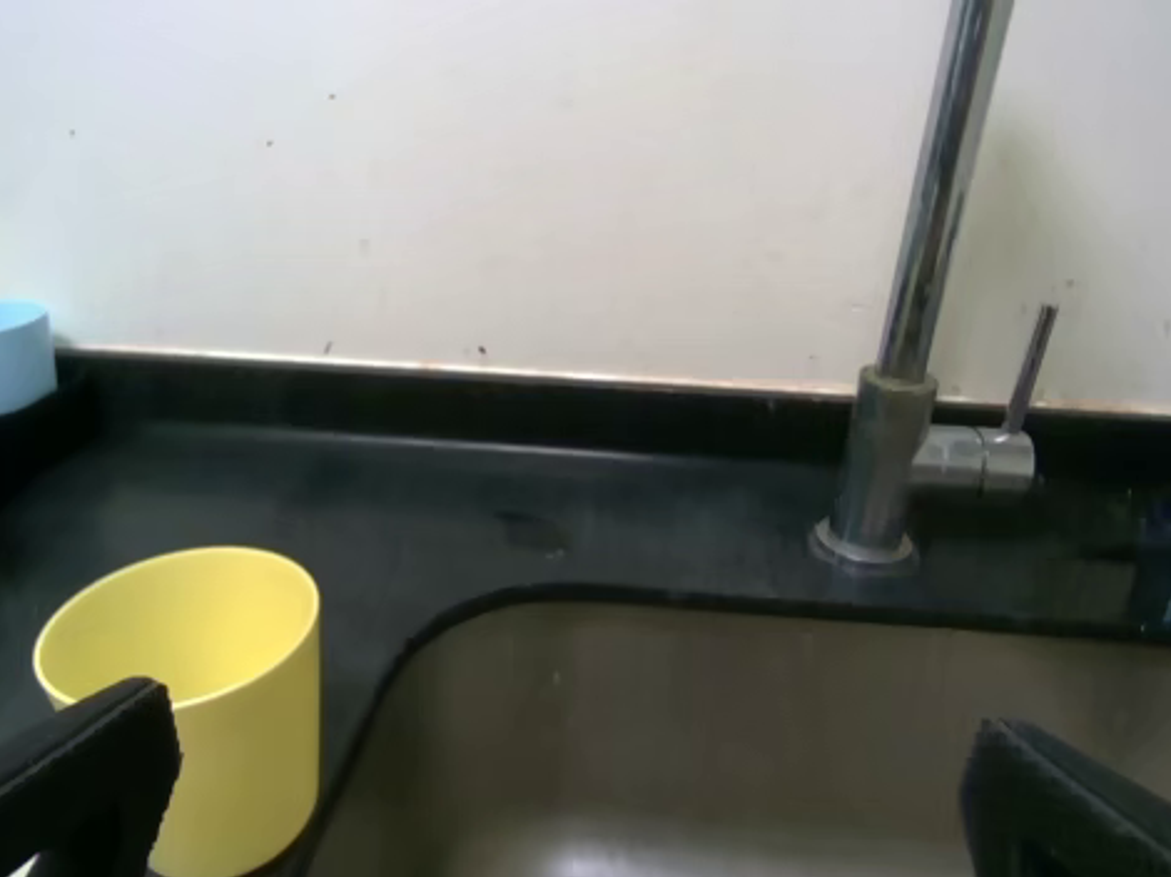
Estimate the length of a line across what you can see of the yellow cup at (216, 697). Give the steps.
Real size ≈ 10.5 cm
Edge pixels: (135, 563), (300, 835)
Size in pixels = √((300 - 135)² + (835 - 563)²) = 318 px
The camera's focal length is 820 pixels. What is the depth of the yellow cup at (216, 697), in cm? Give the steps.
Distance from the camera = focal length · real size / size in pixels = 820 · 10.5 / 318 = 27.1 cm
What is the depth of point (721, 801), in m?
0.461
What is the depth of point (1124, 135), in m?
0.448
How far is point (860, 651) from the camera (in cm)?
40.9
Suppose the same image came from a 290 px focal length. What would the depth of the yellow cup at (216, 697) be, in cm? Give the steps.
Distance from the camera = focal length · real size / size in pixels = 290 · 10.5 / 318 = 9.6 cm
